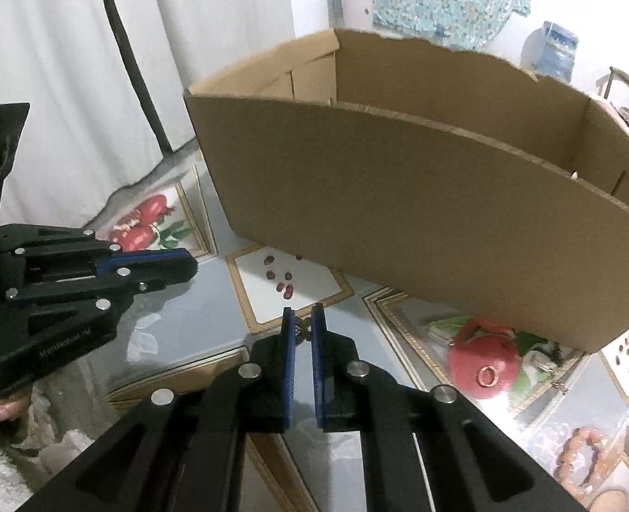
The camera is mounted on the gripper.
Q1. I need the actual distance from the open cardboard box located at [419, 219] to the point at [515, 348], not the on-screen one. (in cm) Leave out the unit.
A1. 11.2

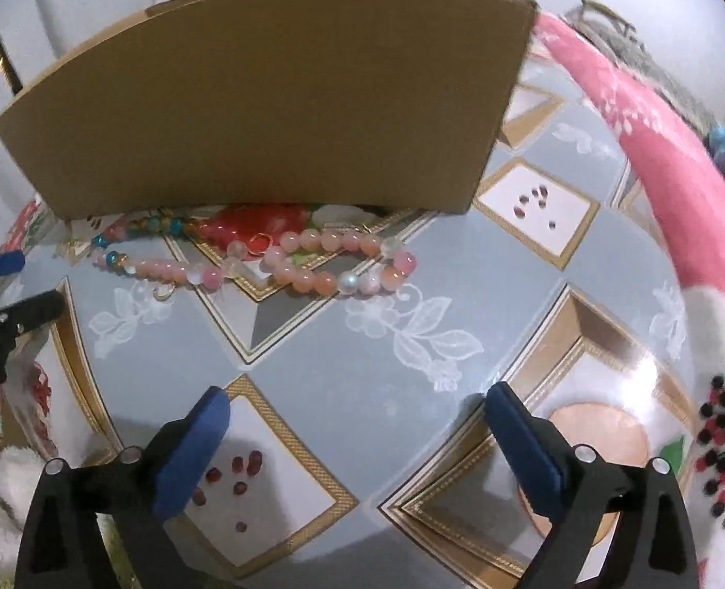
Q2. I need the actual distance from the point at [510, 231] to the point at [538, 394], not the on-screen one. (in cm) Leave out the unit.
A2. 8.5

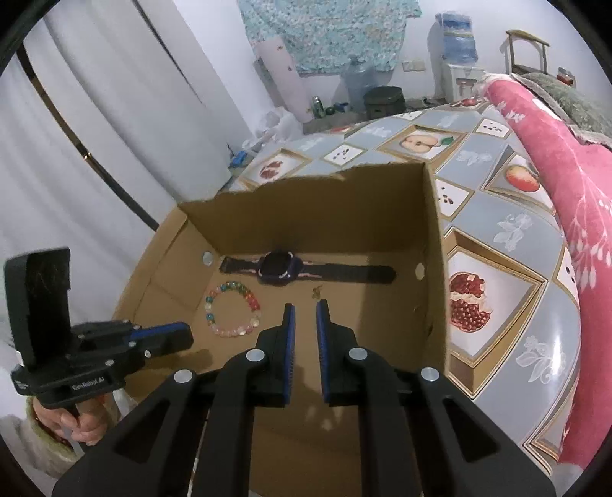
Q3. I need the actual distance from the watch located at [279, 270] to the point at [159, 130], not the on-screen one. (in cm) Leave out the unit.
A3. 139.3

